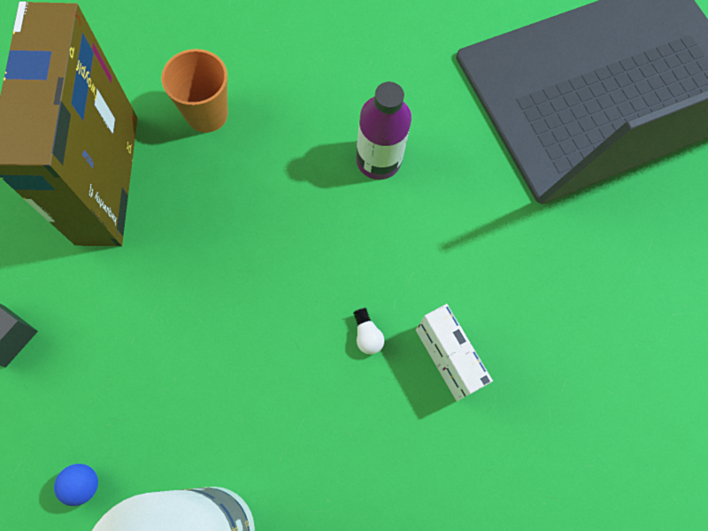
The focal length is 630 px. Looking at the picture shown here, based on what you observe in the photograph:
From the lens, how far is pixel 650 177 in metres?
0.781

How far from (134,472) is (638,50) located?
79.4 centimetres

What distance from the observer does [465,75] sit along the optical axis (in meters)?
0.812

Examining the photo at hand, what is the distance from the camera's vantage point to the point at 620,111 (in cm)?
79.4

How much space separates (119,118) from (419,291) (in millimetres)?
390

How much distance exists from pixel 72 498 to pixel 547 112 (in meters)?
0.683

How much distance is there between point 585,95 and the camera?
799 millimetres

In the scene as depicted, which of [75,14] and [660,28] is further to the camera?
[660,28]

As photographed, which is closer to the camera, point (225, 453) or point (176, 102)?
point (225, 453)

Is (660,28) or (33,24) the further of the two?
(660,28)

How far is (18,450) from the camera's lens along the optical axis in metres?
0.650

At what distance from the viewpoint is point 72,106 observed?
1.897 feet

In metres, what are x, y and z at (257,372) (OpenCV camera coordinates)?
(-0.105, 0.116, 0.685)

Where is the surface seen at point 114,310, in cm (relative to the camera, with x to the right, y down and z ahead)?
(-26.5, 5.0, 70.0)

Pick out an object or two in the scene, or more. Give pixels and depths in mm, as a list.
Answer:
- laptop (594, 89): 802 mm
- ball (76, 484): 606 mm
- bottle (383, 132): 667 mm
- cup (197, 85): 765 mm

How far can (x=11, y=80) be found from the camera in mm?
559

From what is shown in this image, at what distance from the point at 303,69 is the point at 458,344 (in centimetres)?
41.0

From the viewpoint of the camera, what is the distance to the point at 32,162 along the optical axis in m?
0.535
